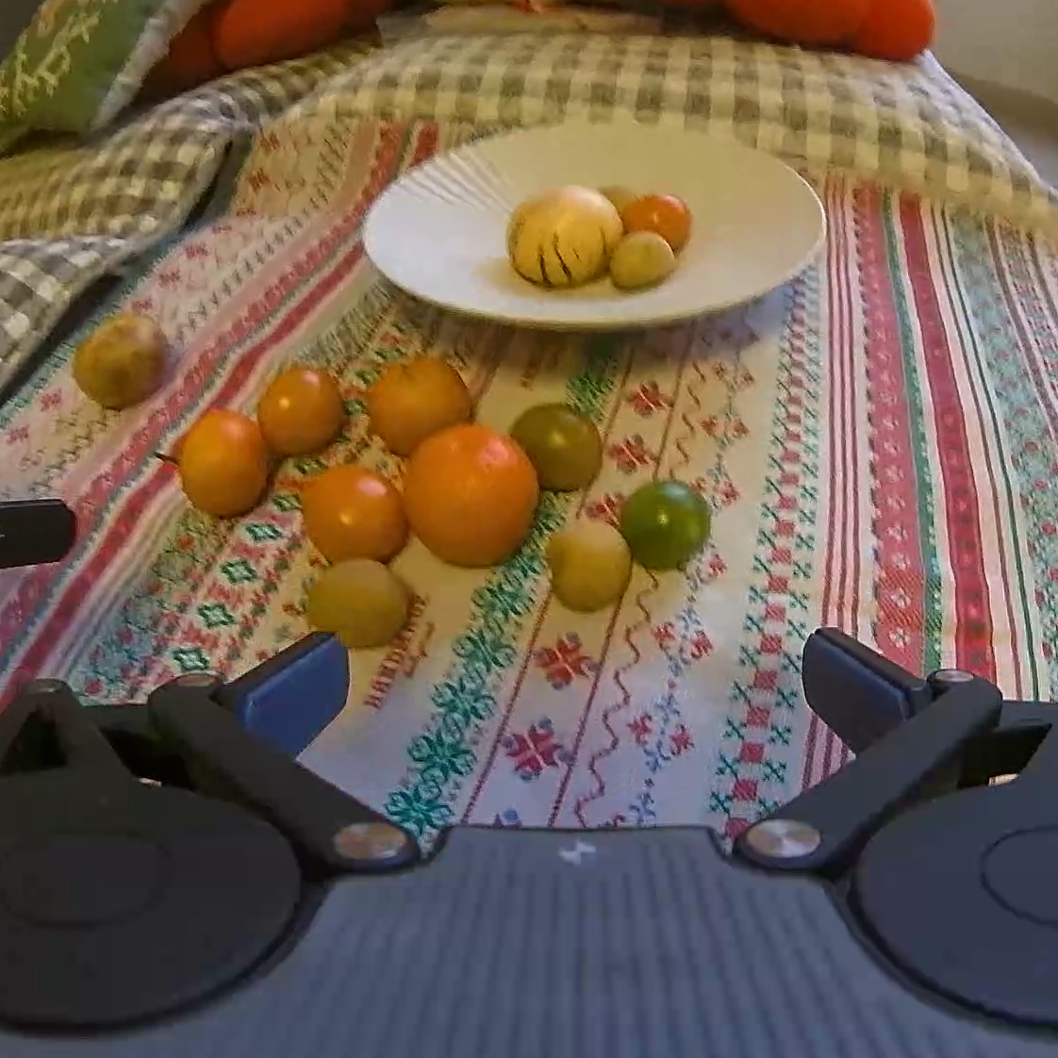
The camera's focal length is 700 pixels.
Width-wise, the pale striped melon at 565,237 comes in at 5.4 cm.
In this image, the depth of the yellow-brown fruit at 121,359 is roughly 27.6 cm.
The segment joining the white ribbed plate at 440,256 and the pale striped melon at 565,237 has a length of 5.9 cm.
